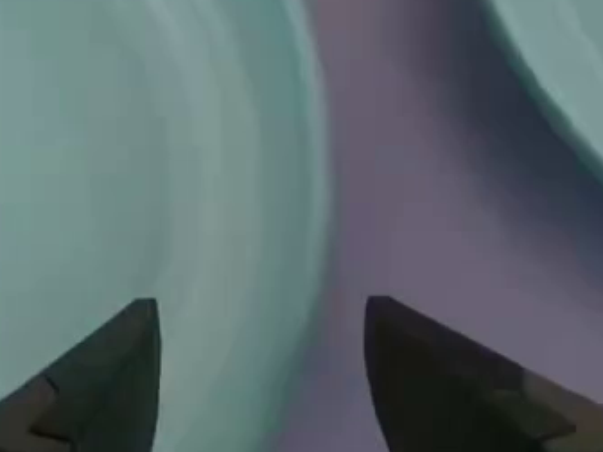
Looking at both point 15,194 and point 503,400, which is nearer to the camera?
point 503,400

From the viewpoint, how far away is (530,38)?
14.9 cm

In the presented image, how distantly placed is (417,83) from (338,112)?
0.070 feet

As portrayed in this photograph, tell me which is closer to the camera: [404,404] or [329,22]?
[404,404]

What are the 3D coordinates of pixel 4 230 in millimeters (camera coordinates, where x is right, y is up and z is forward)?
(-76, -1, 140)

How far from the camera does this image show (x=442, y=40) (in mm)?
158

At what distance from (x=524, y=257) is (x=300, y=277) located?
2.14 inches

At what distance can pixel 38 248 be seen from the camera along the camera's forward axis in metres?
0.14

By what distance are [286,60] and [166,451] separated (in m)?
0.10

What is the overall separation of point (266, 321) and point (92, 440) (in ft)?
0.26

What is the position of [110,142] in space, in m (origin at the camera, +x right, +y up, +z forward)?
(-0.049, 0.022, 0.145)

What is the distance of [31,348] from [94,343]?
0.225 ft

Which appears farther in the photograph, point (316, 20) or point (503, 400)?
point (316, 20)

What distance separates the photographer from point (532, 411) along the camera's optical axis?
0.230ft

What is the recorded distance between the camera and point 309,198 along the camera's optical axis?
145 mm

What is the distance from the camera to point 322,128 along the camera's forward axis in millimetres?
148

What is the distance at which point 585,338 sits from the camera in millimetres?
148

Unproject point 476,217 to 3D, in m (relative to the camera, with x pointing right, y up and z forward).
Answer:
(0.042, 0.002, 0.151)

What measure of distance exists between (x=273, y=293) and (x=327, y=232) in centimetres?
2.0

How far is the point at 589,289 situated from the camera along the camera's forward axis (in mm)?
150

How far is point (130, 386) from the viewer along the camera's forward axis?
78mm
